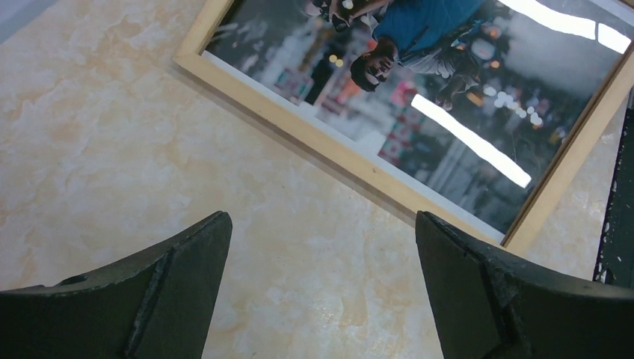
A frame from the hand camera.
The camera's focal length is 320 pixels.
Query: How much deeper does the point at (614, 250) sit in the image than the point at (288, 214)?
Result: approx. 5.7 cm
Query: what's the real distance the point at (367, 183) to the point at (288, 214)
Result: approx. 9.6 cm
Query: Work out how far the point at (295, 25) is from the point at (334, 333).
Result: approx. 34.0 cm
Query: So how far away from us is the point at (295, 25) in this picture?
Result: approx. 37.9 cm
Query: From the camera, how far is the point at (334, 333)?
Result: approx. 31.0 cm
